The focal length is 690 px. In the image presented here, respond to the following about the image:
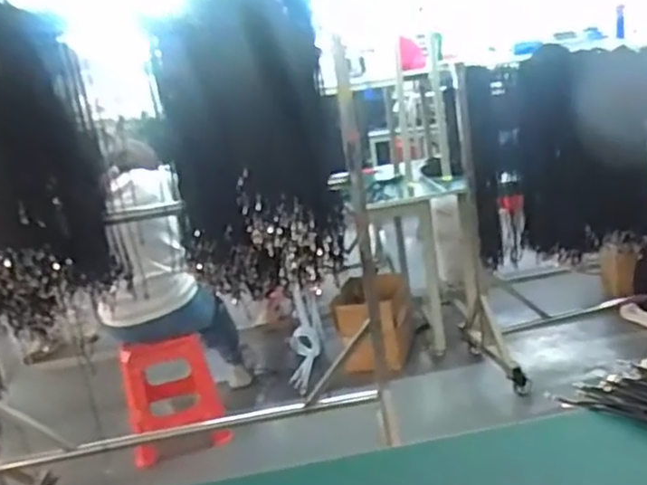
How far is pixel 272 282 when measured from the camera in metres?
2.10

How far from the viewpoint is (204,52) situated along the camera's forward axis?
177.8 centimetres

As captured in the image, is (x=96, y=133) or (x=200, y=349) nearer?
(x=96, y=133)

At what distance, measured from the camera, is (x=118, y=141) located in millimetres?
2597

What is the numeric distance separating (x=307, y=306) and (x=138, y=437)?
0.72 m

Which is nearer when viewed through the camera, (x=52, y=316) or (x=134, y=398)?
(x=52, y=316)

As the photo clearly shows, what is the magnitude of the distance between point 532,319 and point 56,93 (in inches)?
73.81

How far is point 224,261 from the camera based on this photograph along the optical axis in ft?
6.53

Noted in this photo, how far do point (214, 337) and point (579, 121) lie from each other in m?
1.60

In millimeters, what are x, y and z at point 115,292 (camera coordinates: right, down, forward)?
(-600, 149, 2067)

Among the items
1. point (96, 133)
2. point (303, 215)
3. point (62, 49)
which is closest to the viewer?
point (303, 215)

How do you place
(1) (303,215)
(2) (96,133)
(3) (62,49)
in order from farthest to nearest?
(2) (96,133) > (3) (62,49) > (1) (303,215)

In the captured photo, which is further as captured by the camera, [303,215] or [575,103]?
[575,103]

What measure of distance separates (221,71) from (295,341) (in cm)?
78.6

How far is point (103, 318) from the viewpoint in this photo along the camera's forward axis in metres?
2.35

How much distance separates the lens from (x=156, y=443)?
7.556 ft

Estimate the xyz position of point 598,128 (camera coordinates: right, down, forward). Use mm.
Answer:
(1024, -427, 2515)

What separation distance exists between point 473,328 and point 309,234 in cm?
105.9

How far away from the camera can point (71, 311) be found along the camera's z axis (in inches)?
86.91

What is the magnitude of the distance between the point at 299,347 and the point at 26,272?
788 mm

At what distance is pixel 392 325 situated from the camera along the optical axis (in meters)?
2.79

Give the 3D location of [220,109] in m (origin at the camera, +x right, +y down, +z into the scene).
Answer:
(-0.259, -0.335, 1.820)

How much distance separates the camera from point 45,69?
193.6 centimetres
